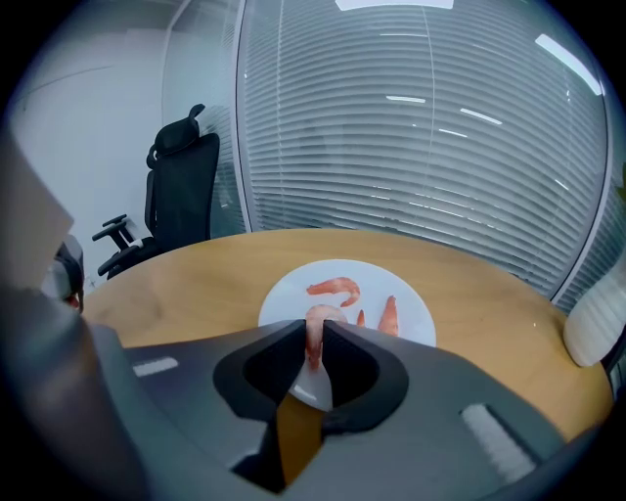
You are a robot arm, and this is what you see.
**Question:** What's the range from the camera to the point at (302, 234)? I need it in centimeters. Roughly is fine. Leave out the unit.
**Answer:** 28

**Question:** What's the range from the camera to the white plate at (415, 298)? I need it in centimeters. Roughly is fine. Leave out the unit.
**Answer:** 13

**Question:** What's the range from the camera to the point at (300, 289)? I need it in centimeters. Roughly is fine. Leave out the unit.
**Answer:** 15

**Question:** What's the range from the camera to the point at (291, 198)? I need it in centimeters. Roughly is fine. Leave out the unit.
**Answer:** 43

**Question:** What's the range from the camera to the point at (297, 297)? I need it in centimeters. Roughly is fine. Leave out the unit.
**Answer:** 14

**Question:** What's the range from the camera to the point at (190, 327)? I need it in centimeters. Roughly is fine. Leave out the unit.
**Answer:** 11

